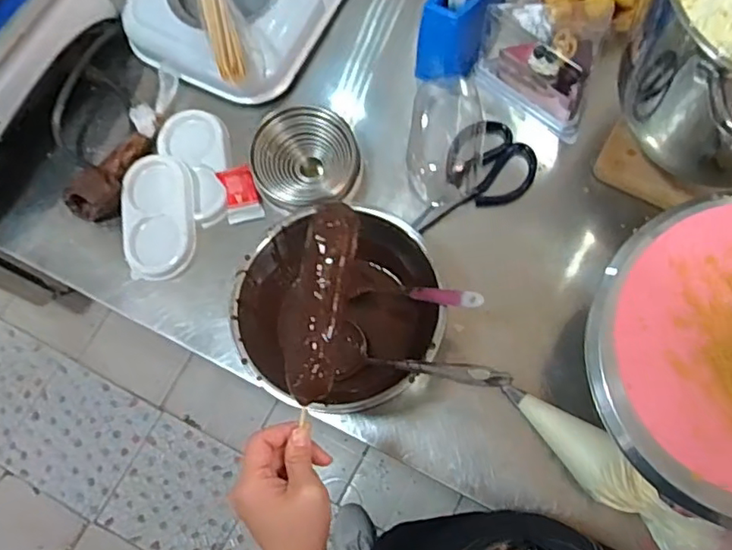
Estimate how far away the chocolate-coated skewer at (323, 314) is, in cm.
43.7
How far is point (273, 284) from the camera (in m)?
0.559
